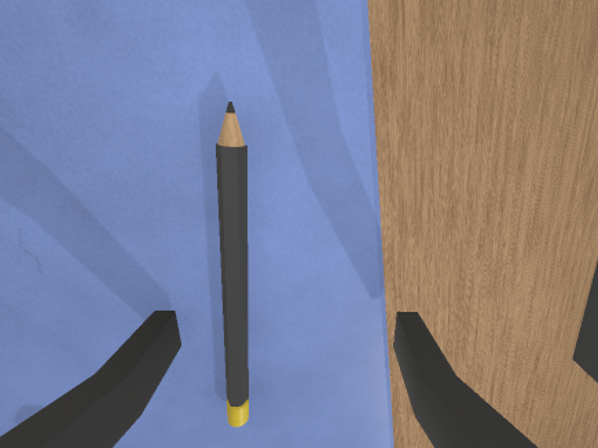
1. In the actual world, the point at 551,35 is how far from the pencil at 234,263? Tell me briefly.
Straight line: 113.4 centimetres.
2. In the actual world, the point at 545,169 is how far from the point at 523,325? Tell me briefly.
Straight line: 63.6 centimetres.
3. In the actual world, the point at 476,51 is how far from the point at 349,263? Tell me briefly.
Straight line: 98.8 centimetres.
4. In the actual world, the point at 554,392 is how far from the point at 351,311? Tell me briefly.
Straight line: 184.9 centimetres.
5. Which sits further from the lens, the point at 523,325 or the pencil at 234,263? Answer in a sentence.
The point at 523,325, it's more distant.
6. Estimate how far from the lens the point at 476,51 is. Tell me briefly.
Somewhere near 82.4 centimetres.
7. Depth reading at the point at 349,263? Answer in a sentence.
It's roughly 9.7 centimetres from the lens.
8. What depth would a depth sensor at the camera report for the point at 554,392? Tell me briefly.
134.9 centimetres, roughly.
